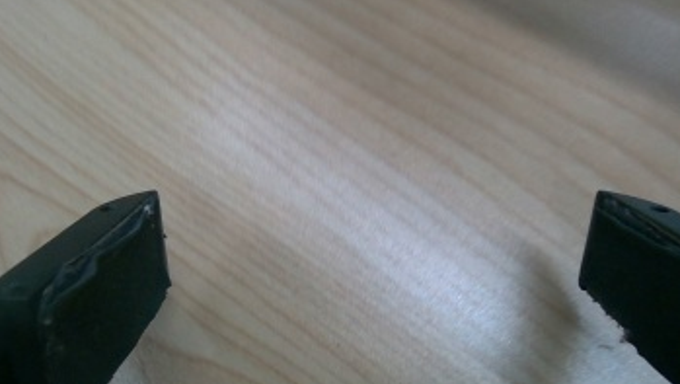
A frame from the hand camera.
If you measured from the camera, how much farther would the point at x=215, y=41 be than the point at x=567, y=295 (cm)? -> roughly 3.7 centimeters
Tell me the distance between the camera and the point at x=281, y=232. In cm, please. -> roughly 11.4 centimeters
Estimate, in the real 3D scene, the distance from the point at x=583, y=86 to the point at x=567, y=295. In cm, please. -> roughly 6.6 centimeters
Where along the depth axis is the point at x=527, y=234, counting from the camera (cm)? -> roughly 11.2 centimeters
